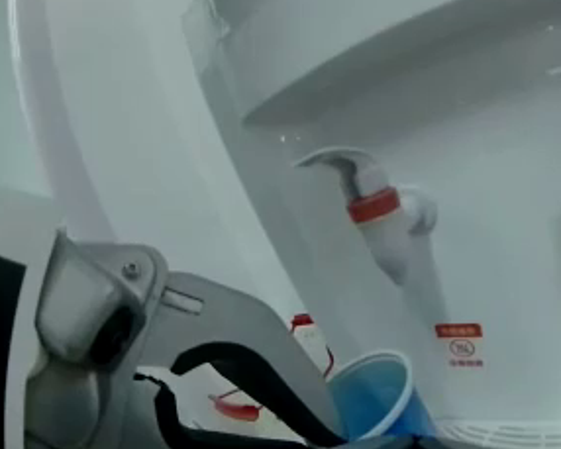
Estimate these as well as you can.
Find a red tap. Give the pixel, then the depth in centimeters. Not visible? Then just say None.
column 383, row 216, 12.6 cm
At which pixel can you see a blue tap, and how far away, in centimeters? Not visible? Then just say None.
None
Tell me which of point column 238, row 326 and point column 461, row 422 is more distant from the lens. Reply in plain English.
Probably point column 461, row 422.
Point column 401, row 328 from point column 414, row 28, distance? Reply in plain English.
Roughly 18.8 cm in a straight line.
